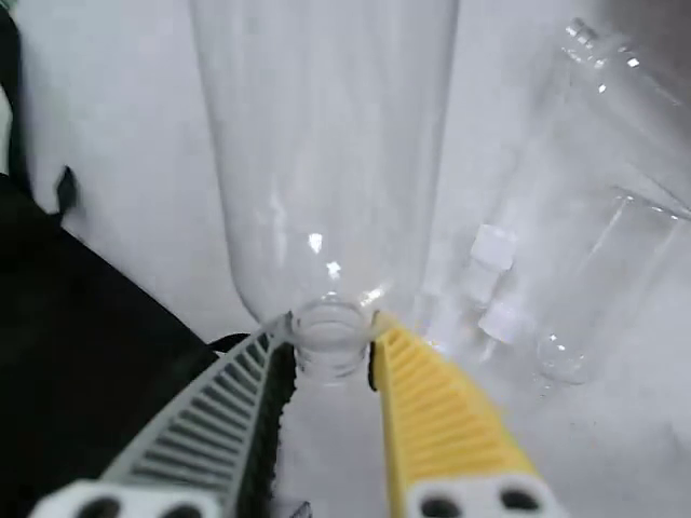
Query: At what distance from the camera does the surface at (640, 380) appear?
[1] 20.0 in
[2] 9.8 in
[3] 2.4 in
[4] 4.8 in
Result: [2] 9.8 in
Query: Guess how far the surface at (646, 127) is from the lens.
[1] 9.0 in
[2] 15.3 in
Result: [1] 9.0 in
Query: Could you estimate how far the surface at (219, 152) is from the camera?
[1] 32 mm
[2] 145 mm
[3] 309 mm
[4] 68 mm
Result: [3] 309 mm
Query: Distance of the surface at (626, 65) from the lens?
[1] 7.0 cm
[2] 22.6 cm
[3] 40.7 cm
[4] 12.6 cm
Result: [2] 22.6 cm
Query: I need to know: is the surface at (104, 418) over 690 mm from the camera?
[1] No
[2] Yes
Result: [1] No
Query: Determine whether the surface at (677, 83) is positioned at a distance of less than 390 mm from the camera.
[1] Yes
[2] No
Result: [1] Yes
